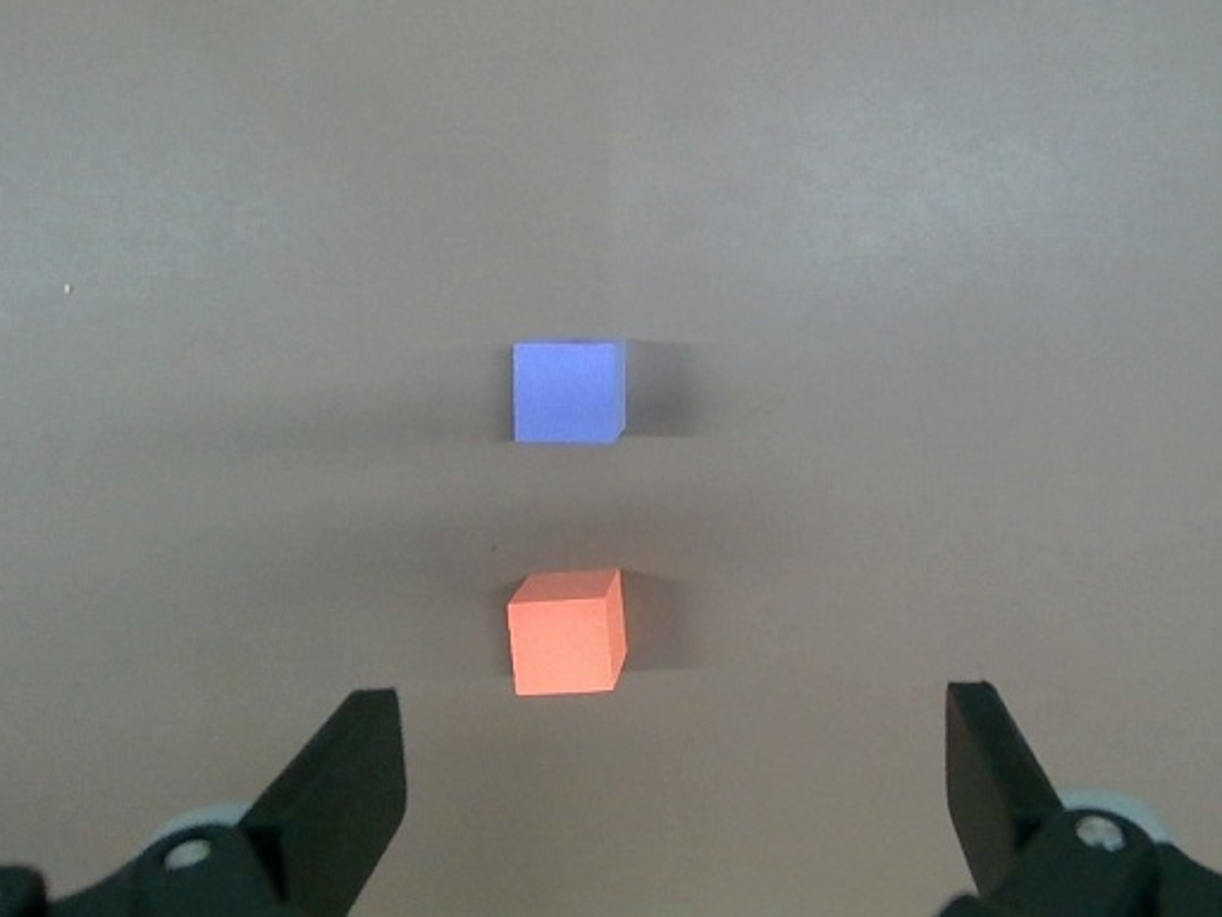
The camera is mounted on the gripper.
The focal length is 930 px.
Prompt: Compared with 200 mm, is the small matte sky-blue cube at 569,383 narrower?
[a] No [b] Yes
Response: b

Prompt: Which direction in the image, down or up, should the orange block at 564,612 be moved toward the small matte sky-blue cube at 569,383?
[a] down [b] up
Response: b

